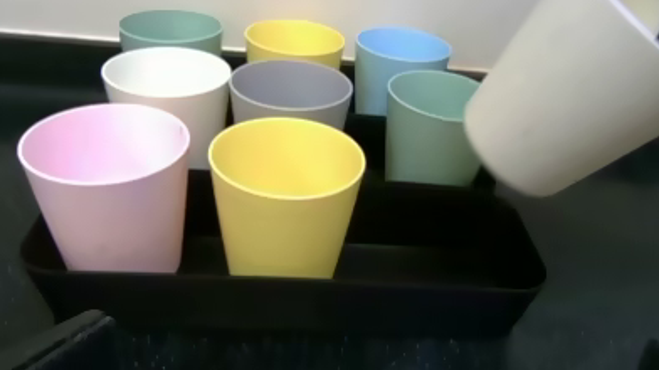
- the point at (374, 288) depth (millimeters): 259
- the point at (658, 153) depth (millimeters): 493
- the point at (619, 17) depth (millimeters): 165
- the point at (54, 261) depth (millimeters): 278
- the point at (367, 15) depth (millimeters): 456
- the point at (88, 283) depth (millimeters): 254
